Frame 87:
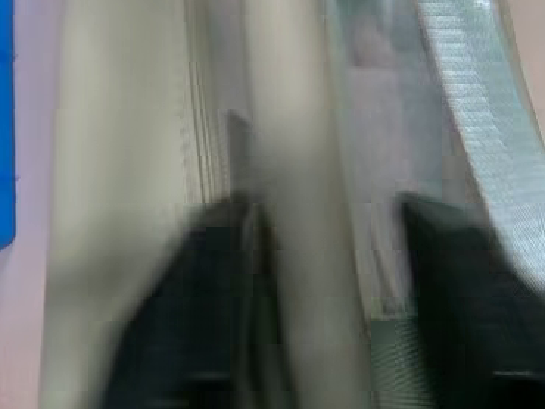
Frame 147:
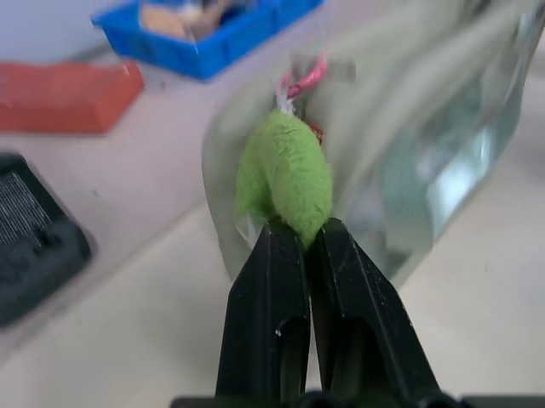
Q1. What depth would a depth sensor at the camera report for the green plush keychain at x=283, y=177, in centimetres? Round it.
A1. 9 cm

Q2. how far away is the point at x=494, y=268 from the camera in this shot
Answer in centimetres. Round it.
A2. 24 cm

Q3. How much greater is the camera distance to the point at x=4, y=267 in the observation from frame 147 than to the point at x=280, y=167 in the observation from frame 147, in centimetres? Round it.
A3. 15 cm

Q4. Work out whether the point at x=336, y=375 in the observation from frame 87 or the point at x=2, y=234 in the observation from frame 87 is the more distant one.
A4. the point at x=2, y=234 in the observation from frame 87

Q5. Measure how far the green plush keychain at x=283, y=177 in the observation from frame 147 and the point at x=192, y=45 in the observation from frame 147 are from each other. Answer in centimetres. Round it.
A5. 40 cm

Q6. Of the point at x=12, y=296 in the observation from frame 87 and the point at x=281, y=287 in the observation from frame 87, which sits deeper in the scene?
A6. the point at x=12, y=296 in the observation from frame 87

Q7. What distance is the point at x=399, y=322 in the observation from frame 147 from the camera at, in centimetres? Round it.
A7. 6 cm

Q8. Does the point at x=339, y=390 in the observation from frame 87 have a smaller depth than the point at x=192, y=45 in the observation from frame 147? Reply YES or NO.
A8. YES

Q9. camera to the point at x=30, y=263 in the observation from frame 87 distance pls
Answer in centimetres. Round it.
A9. 41 cm

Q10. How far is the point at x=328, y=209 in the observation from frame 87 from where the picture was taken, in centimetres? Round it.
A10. 9 cm

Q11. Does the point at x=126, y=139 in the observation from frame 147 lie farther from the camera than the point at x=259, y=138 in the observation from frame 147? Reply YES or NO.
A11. YES

